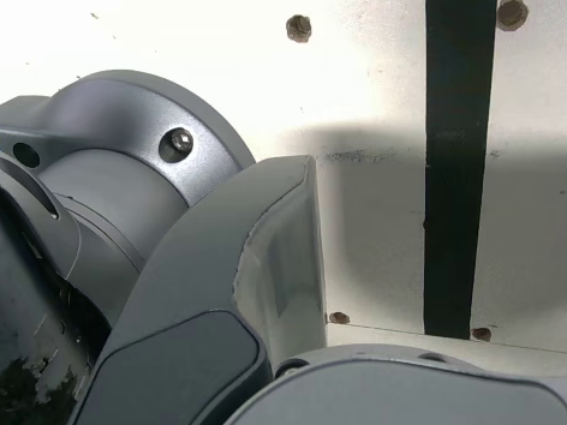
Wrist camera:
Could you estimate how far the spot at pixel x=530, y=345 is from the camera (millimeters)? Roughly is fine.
201 millimetres
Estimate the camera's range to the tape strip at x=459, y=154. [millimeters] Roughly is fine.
160 millimetres
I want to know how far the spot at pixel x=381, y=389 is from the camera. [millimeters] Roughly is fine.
58 millimetres
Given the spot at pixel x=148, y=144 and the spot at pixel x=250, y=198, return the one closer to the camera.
The spot at pixel x=250, y=198
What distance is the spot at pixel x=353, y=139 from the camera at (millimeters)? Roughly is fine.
170 millimetres
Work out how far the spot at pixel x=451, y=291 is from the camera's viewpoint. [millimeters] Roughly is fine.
197 millimetres
